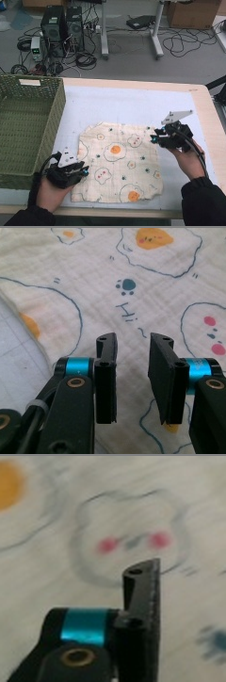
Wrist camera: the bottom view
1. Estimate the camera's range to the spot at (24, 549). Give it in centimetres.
19.1 cm.
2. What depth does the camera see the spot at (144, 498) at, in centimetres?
19.9 cm.
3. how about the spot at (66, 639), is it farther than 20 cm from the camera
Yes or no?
No.
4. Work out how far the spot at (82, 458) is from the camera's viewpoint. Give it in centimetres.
21.2 cm.
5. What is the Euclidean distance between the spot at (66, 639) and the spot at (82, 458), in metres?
0.151 m.
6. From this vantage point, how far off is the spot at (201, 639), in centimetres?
16.6 cm.
